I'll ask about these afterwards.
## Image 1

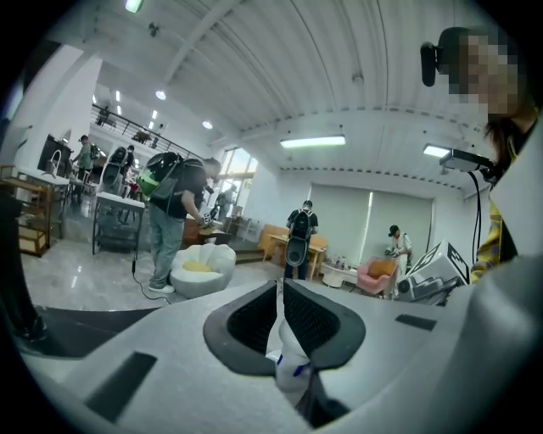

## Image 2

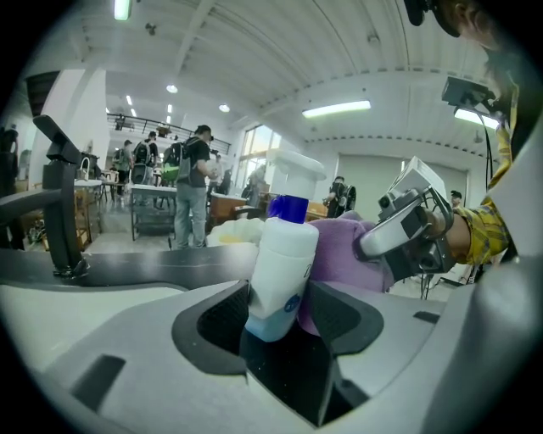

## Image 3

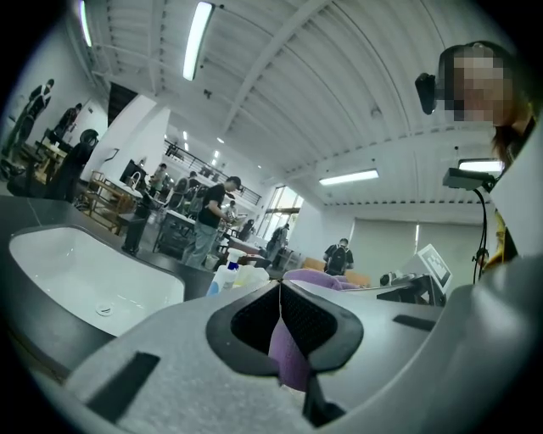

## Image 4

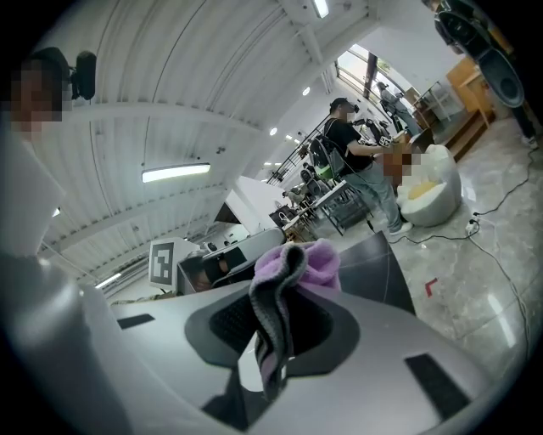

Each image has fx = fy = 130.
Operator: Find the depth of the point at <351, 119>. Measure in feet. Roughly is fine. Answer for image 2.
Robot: 7 ft or so.
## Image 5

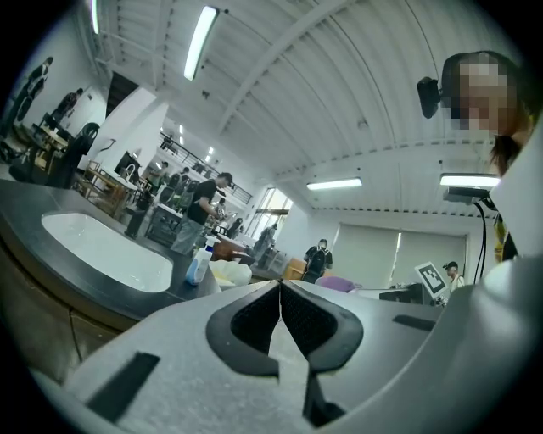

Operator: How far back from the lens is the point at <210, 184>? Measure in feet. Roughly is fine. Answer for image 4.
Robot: The point at <210, 184> sits about 11 ft away.
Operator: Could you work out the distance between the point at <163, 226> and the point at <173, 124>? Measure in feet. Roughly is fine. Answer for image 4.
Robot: Looks like 10 ft.
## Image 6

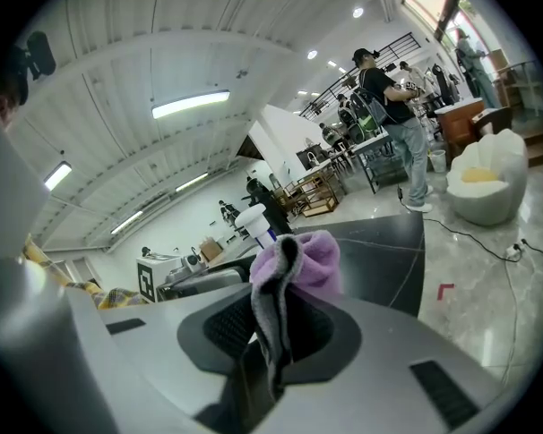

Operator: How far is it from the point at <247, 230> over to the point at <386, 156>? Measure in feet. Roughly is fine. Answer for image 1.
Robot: Best guess: 13 ft.
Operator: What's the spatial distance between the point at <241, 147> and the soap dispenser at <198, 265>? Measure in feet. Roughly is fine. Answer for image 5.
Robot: Just about 11 ft.
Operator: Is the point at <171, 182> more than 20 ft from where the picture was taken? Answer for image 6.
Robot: Nope
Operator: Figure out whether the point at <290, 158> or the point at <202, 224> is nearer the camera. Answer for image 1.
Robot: Pretty sure it's the point at <202, 224>.
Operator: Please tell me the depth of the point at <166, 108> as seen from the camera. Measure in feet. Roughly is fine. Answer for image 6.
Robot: 4 ft.
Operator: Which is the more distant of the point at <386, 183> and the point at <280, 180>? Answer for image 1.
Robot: The point at <280, 180> lies farther out.
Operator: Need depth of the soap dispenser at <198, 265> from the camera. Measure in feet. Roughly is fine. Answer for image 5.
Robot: About 1 ft from the camera.
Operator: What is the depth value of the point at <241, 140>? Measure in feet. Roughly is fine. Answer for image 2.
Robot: Maybe 19 ft.
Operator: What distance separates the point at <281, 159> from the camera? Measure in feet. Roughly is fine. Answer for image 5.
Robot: That's 10 ft.
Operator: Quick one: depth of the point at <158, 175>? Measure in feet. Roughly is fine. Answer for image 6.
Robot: It's 10 ft away.
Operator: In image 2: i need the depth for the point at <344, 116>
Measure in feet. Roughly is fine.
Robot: 7 ft.
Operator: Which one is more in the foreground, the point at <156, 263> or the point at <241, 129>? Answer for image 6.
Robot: The point at <156, 263> sits closer.
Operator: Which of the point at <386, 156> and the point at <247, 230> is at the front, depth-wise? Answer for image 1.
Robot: That's the point at <386, 156>.
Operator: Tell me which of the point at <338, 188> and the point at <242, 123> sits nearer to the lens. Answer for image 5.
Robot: Pretty sure it's the point at <242, 123>.
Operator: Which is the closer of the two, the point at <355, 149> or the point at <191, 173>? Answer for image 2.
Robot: The point at <191, 173> is closer to the camera.
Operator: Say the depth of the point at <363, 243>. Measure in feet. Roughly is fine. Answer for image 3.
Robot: It's roughly 11 ft from the lens.
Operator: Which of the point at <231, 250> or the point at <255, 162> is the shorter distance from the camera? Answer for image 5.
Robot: the point at <231, 250>
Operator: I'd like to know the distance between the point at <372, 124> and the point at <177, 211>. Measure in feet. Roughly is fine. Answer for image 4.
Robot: Estimated: 17 ft.
